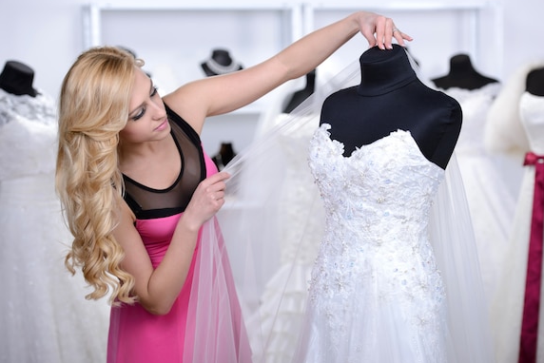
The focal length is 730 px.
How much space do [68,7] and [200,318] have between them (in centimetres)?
313

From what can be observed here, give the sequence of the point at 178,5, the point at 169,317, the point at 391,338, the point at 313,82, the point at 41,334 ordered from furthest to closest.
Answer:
1. the point at 178,5
2. the point at 313,82
3. the point at 41,334
4. the point at 169,317
5. the point at 391,338

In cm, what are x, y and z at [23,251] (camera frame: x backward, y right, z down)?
(-296, -101, 28)

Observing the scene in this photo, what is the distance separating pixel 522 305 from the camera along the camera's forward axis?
2.87 metres

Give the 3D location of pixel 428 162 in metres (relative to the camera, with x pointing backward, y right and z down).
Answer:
(-1.58, 0.34, -0.04)

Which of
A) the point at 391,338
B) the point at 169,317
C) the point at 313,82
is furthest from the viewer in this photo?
the point at 313,82

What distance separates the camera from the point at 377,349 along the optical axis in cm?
154

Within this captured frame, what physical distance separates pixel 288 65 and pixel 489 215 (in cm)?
196

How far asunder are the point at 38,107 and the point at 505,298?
209 centimetres

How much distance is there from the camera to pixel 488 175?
3.67 metres

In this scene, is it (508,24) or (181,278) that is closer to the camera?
(181,278)

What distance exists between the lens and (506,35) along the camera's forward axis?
490 centimetres

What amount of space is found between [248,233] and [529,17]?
144 inches

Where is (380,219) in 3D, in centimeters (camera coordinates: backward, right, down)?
(-160, 24, 8)

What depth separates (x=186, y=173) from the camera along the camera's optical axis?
1.83m

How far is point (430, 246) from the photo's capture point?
5.39ft

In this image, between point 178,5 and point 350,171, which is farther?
point 178,5

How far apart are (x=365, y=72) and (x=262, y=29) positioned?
292 centimetres

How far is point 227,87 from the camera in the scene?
1992mm

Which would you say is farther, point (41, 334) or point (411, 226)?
point (41, 334)

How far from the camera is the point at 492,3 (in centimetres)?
468

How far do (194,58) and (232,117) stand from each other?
0.43 meters

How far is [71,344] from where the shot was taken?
2.96 metres
